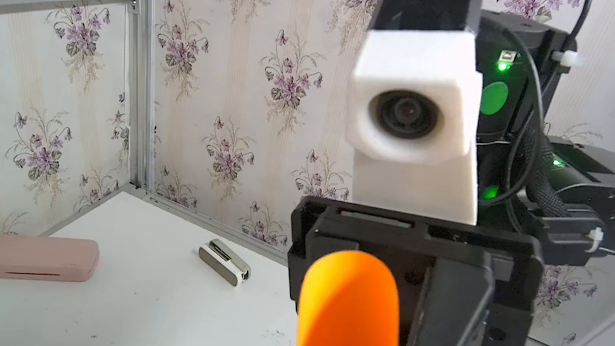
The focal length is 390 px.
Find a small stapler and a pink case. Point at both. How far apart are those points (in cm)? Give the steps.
Small stapler: at (224, 261), depth ≈ 71.6 cm
Pink case: at (37, 258), depth ≈ 62.9 cm
Offset across the image ≈ 28.3 cm
Depth offset = 71.6 - 62.9 = 8.7 cm
Distance = √(offset across the image² + depth offset²) = √(28.3² + 8.7²) = 29.6 cm
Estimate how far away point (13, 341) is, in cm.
53.8
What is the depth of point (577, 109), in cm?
58.8
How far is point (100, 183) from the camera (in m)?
0.84
